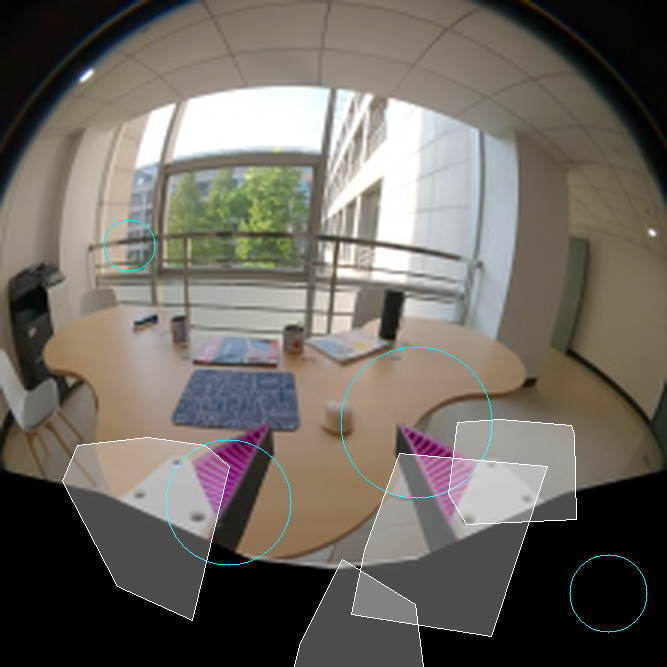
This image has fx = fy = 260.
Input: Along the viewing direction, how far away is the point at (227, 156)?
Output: I'd estimate 1.784 meters.
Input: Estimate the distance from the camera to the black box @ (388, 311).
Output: I'd estimate 1.066 meters.
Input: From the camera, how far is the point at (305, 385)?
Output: Around 0.708 meters.
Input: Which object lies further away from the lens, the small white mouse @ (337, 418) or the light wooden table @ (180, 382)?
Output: The light wooden table, by depth.
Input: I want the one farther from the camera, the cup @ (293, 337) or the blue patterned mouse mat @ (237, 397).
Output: The cup is more distant.
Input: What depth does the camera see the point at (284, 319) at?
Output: 2.335 meters.
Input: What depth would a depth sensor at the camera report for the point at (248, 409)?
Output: Its depth is about 0.577 meters.
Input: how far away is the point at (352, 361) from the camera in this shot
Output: It's 0.873 meters away.
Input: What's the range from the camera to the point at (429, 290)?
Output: Looks like 2.415 meters.
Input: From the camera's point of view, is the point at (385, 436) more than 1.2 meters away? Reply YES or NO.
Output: NO.
